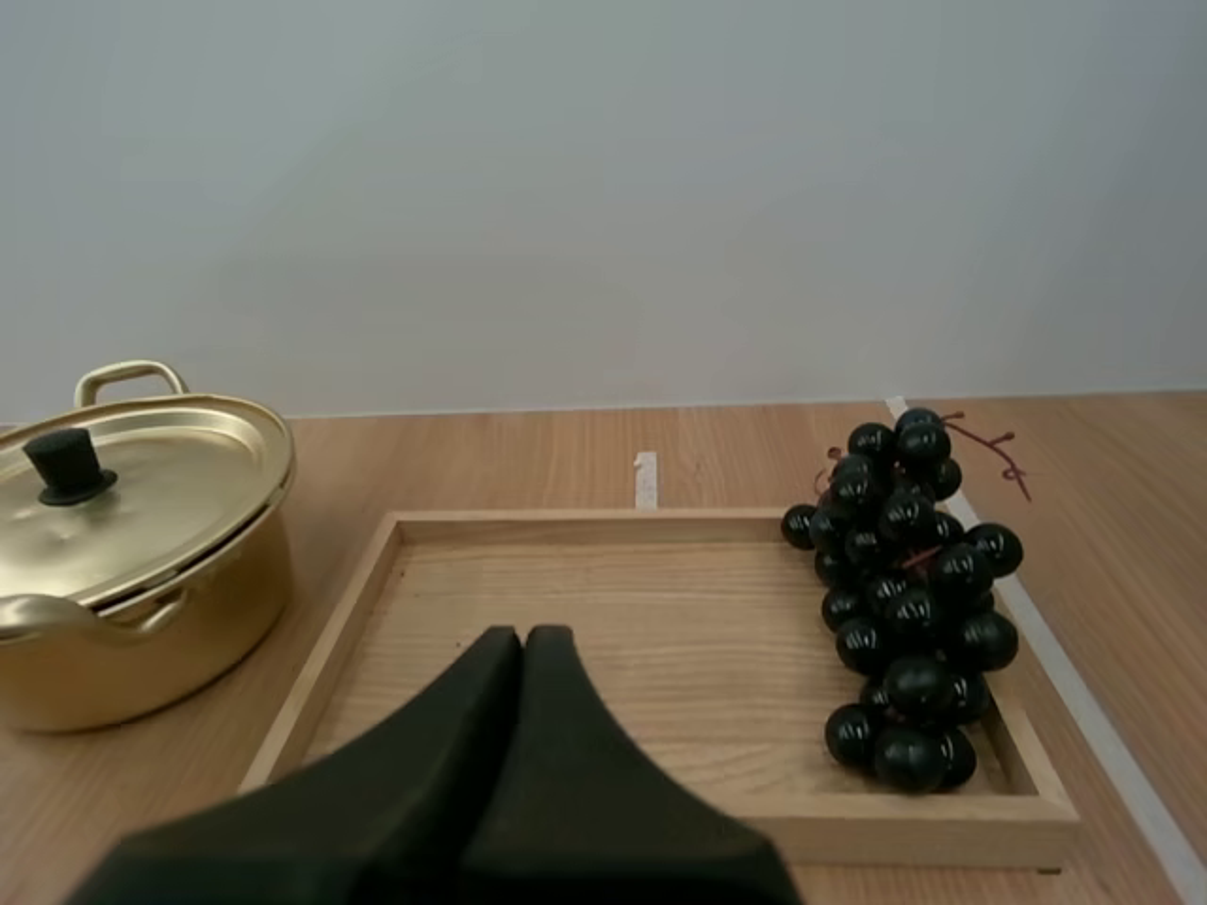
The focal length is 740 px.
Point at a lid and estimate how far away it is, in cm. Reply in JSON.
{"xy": [99, 526], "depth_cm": 28.3}
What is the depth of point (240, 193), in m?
0.433
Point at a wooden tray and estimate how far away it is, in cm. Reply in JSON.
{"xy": [706, 645], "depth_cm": 30.1}
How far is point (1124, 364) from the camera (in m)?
0.467
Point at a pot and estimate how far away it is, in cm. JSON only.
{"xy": [144, 551], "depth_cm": 27.3}
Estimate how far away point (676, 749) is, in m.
0.260
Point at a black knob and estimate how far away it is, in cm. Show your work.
Pixel: (61, 453)
Endpoints: (59, 431), (82, 501)
Span in the image = √((82 - 59)² + (501 - 431)²) = 74 px
Real span ≈ 2.9 cm
Distance = focal length × real span / span in the image = 740 × 2.9 / 74 = 29.0 cm
